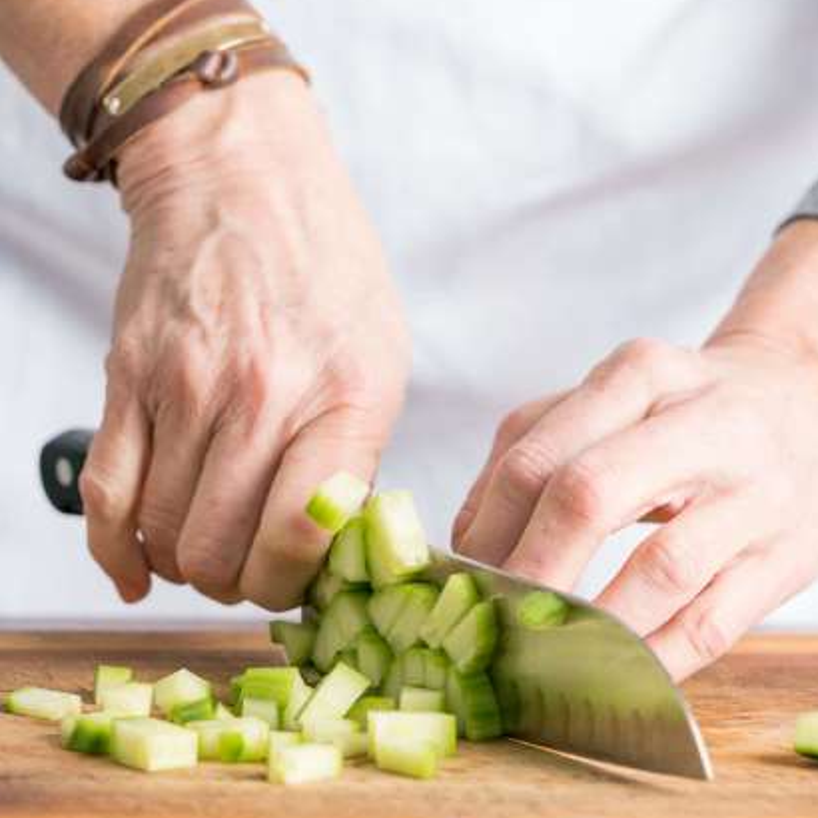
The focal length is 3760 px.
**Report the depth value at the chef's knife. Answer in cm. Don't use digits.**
One hundred twenty-two centimetres.

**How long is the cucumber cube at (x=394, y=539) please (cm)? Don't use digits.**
Three centimetres.

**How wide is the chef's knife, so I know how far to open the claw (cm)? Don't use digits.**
Five centimetres.

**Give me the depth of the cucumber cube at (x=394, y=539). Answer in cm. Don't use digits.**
One hundred twenty-four centimetres.

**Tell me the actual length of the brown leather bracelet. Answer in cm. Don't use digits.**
Nine centimetres.

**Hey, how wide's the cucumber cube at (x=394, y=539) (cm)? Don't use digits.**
Two centimetres.

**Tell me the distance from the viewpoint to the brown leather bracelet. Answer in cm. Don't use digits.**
One hundred thirty centimetres.

